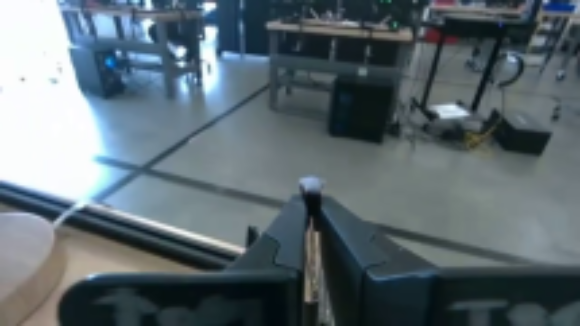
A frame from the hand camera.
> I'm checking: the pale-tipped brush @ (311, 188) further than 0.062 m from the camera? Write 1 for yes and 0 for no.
1
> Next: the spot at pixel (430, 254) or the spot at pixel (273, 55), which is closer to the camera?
the spot at pixel (430, 254)
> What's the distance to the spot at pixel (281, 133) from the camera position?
2.56 m
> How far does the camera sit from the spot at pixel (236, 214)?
1.64 m
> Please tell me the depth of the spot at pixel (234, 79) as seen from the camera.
3.94 m
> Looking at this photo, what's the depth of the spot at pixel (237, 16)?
4.47 m
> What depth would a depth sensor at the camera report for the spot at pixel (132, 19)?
3.28 m
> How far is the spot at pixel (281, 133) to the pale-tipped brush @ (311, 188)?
2.47 m
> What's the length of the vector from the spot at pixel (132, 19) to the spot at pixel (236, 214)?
2.89 m
